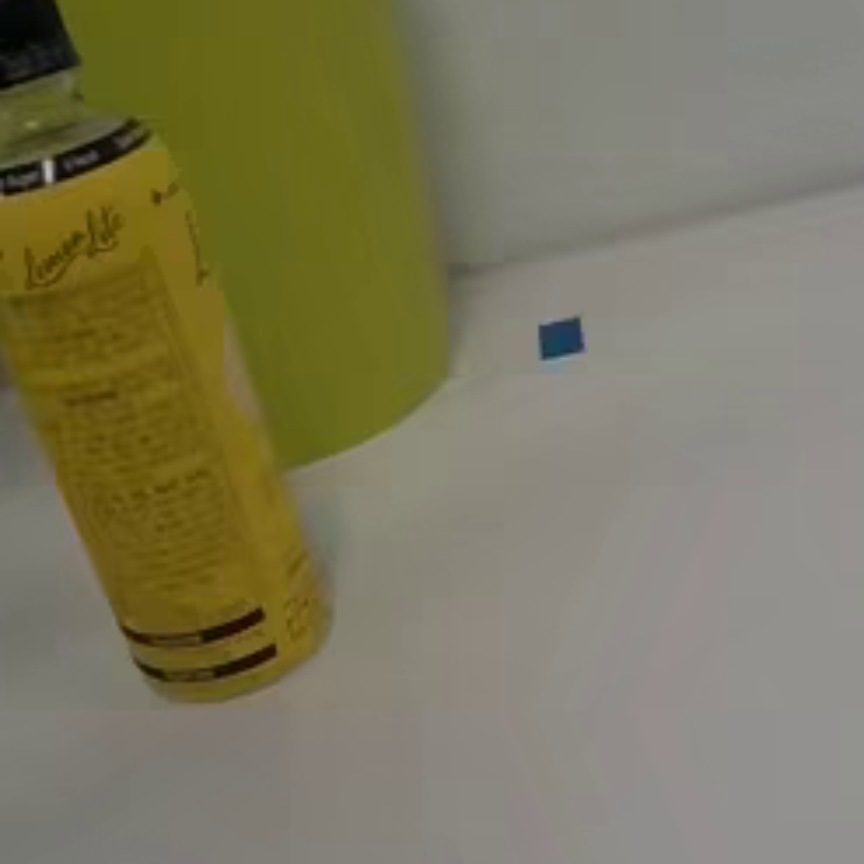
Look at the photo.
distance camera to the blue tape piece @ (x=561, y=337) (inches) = 23.5
